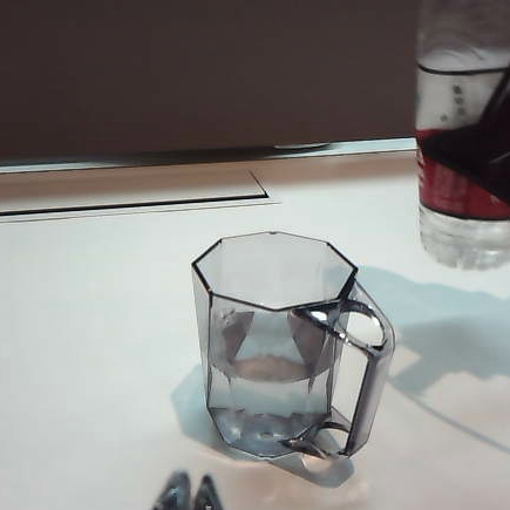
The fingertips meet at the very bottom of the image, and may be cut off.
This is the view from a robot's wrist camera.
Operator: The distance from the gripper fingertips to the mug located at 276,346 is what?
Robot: I'd put it at 0.161m.
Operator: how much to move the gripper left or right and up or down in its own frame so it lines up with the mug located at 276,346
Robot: Go 0.022m right and 0.070m down.
